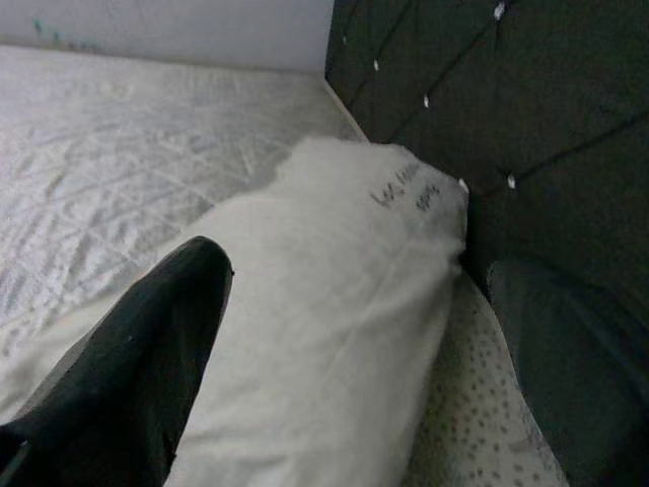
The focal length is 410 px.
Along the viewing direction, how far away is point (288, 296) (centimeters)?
Maybe 35.0 centimetres.

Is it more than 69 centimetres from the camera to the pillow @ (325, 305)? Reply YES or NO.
NO

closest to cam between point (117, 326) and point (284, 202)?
Point (117, 326) is in front.

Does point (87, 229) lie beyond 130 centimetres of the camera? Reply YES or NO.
NO

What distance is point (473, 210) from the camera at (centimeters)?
The camera is 63.4 centimetres from point (473, 210).

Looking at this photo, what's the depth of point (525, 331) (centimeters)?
8.7 centimetres or so.

